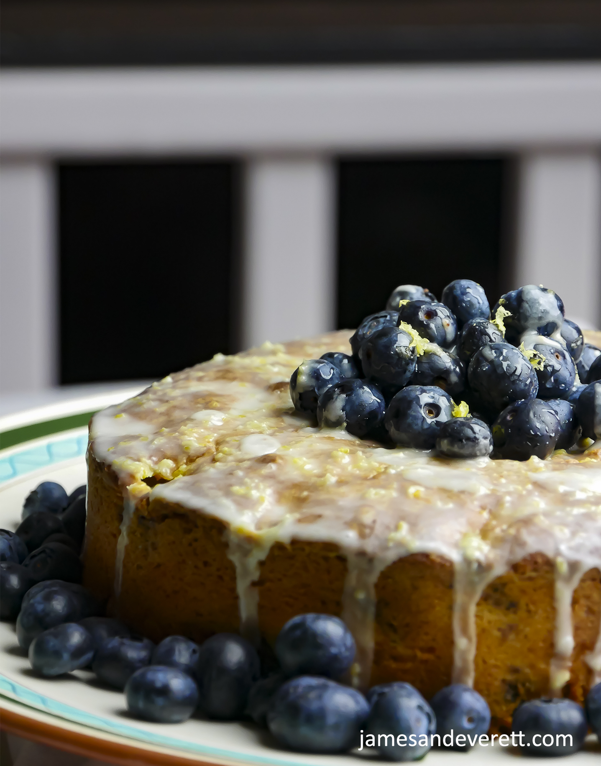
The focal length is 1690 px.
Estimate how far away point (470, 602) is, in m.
0.322
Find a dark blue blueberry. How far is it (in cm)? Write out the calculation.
Position in the image: (317, 716)
Endpoints: (267, 712), (366, 718)
Span in pixels = √((366 - 267)² + (718 - 712)²) = 99 px
Physical span ≈ 1.8 cm
Distance = focal length × physical span / span in pixels = 1690 × 1.8 / 99 = 30.7 cm
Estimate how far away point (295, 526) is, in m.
0.326
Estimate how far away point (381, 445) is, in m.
0.348
